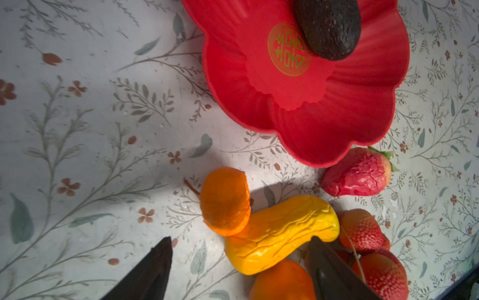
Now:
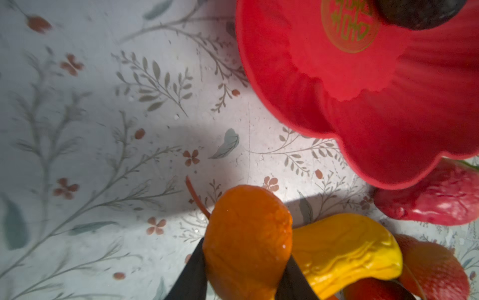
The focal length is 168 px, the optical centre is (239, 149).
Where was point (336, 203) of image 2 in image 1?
[293, 189]
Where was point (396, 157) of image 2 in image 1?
[325, 147]
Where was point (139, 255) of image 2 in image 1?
[131, 242]
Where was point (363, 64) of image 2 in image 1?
[302, 84]
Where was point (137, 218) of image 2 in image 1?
[130, 209]
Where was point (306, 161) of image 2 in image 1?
[266, 157]
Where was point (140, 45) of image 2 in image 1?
[132, 73]
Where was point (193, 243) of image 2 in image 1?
[178, 229]
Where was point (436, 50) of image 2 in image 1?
[350, 73]
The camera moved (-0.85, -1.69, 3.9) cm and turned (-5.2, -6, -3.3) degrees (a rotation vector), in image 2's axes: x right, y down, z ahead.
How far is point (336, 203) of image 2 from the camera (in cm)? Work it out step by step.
Match in image 1: (293, 189)
Lens distortion: small
With the camera's turn undone = (293, 189) rotated by (5.2, 6, 3.3) degrees = (310, 178)
Disparity in x = 310 - 336 = -26 px
Pixels from centre = 310 - 239 = 71 px
Depth = (focal length * move right - pixels from centre * move ahead) / disparity = (168 * (-0.85) - 71 * 3.9) / (-26) = (-142.8 - 276.9) / (-26) = -419.7 / (-26) = 16.1 cm
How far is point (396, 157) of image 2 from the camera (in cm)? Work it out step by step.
Match in image 1: (325, 147)
Lens distortion: small
With the camera's turn undone = (325, 147) rotated by (5.2, 6, 3.3) degrees = (349, 137)
Disparity in x = 349 - 396 = -47 px
Pixels from centre = 349 - 239 = 110 px
Depth = (focal length * move right - pixels from centre * move ahead) / disparity = (168 * (-0.85) - 110 * 3.9) / (-47) = (-142.8 - 429) / (-47) = -571.8 / (-47) = 12.2 cm
